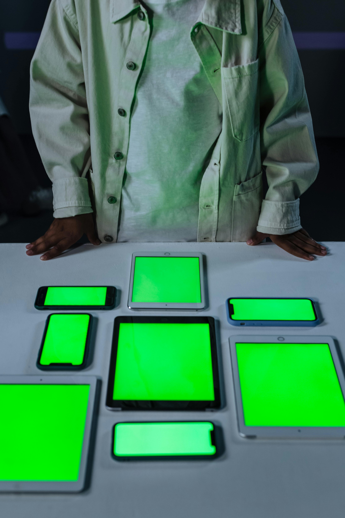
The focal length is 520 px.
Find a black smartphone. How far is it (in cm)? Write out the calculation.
Location: (76, 297)
Endpoints: (35, 298), (115, 296)
Span in pixels = sqrt((115 - 35)^2 + (298 - 296)^2) = 80 px
Actual span: about 14.5 cm
Distance = focal length * actual span / span in pixels = 520 * 14.5 / 80 = 94.2 cm
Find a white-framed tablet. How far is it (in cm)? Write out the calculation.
Location: (166, 281)
Endpoints: (129, 282), (203, 281)
Span in pixels = sqrt((203 - 129)^2 + (282 - 281)^2) = 74 px
Actual span: about 13.9 cm
Distance = focal length * actual span / span in pixels = 520 * 13.9 / 74 = 97.7 cm
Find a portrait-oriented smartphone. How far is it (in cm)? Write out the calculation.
Location: (272, 312)
Endpoints: (226, 311), (316, 314)
Span in pixels = sqrt((316 - 226)^2 + (314 - 311)^2) = 90 px
Actual span: about 15.8 cm
Distance = focal length * actual span / span in pixels = 520 * 15.8 / 90 = 91.3 cm
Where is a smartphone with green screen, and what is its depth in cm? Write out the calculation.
Location: (163, 441)
Endpoints: (113, 441), (214, 440)
Span in pixels = sqrt((214 - 113)^2 + (441 - 440)^2) = 101 px
Actual span: about 14.7 cm
Distance = focal length * actual span / span in pixels = 520 * 14.7 / 101 = 75.7 cm
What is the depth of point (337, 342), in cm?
87.5
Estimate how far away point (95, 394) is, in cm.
79.9
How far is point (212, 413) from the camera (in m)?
0.787
